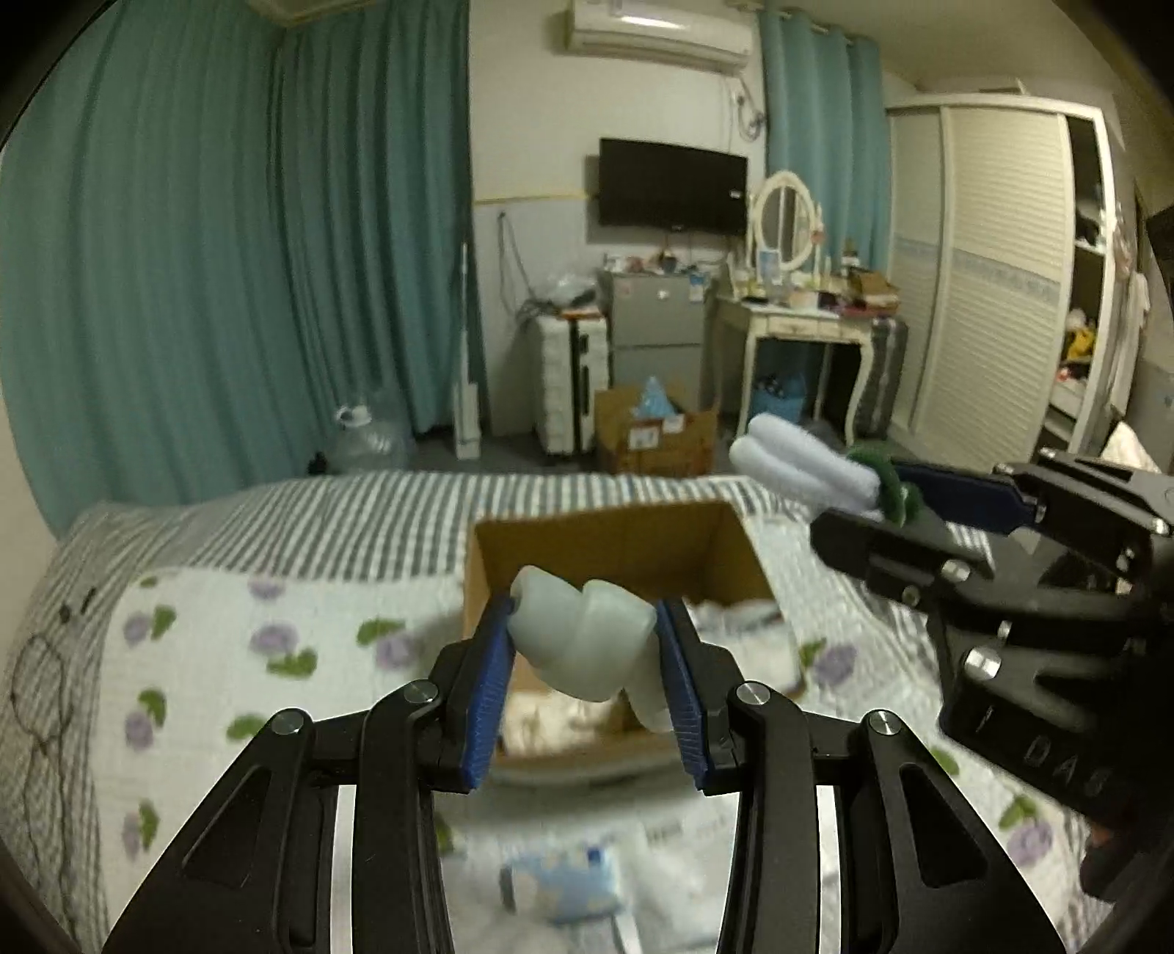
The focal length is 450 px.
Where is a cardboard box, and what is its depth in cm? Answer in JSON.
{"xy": [674, 445], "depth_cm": 157.9}
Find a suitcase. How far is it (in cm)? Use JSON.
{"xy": [569, 349], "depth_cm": 163.1}
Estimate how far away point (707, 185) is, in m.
1.648
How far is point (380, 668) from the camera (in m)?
0.336
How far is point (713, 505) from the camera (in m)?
0.365
